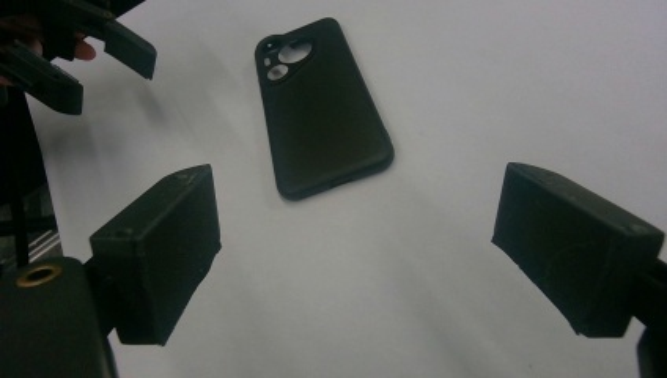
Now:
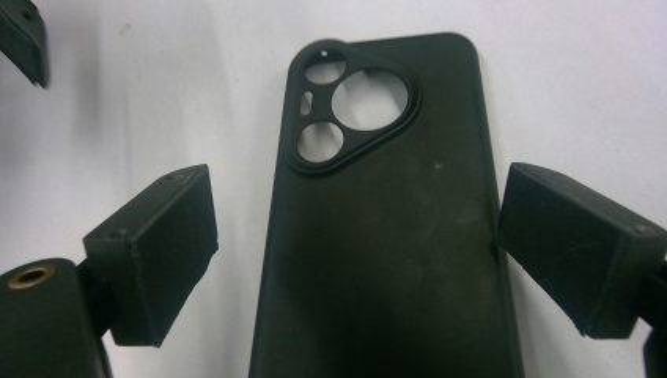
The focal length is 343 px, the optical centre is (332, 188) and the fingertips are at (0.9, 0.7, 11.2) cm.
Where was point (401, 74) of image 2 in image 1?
[307, 39]
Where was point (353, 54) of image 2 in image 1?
[283, 38]
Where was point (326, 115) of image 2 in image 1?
[277, 62]
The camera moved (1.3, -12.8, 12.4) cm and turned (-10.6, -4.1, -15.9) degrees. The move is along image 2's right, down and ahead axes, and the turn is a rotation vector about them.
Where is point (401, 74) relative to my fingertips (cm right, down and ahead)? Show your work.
Match in image 1: (307, 39)
Lens distortion: small
With the camera's turn undone = (307, 39) rotated by (10.6, 4.1, 15.9) degrees = (386, -41)
Parallax in y = -41 − 74 = -115 px
Pixels from centre = -41 − 188 = -229 px
Depth = (focal length × move down − pixels from centre × move ahead) ÷ parallax = (343 × (-12.8) − (-229) × 12.4) ÷ (-115) = (-4390.4 − (-2839.6)) ÷ (-115) = -1550.8 ÷ (-115) = 13.5 cm
Right of the camera = (x − centre x) × depth ÷ focal length = (401 − 332) × 13.5 ÷ 343 = 2.7 cm
Down from the camera = (y − centre y) × depth ÷ focal length = (74 − 188) × 13.5 ÷ 343 = -4.5 cm
Offset = (right, down, depth) − fingertips = (2.7, -4.5, 13.5) − (0.9, 0.7, 11.2) = (1.8, -5.2, 2.3) cm
Would the fingertips close on that exact spot? no
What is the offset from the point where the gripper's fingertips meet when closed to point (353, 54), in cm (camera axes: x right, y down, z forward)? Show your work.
Match in image 1: (283, 38)
Lens distortion: small
With the camera's turn undone = (283, 38) rotated by (10.6, 4.1, 15.9) degrees = (360, -49)
Parallax in y = -49 − 54 = -103 px
Pixels from centre = -49 − 188 = -237 px
Depth = (focal length × move down − pixels from centre × move ahead) ÷ parallax = (343 × (-12.8) − (-237) × 12.4) ÷ (-103) = (-4390.4 − (-2938.8)) ÷ (-103) = -1451.6 ÷ (-103) = 14.1 cm
Right of the camera = (x − centre x) × depth ÷ focal length = (353 − 332) × 14.1 ÷ 343 = 0.9 cm
Down from the camera = (y − centre y) × depth ÷ focal length = (54 − 188) × 14.1 ÷ 343 = -5.5 cm
Offset = (right, down, depth) − fingertips = (0.9, -5.5, 14.1) − (0.9, 0.7, 11.2) = (0.0, -6.2, 2.9) cm
Would the fingertips close on that exact spot? no
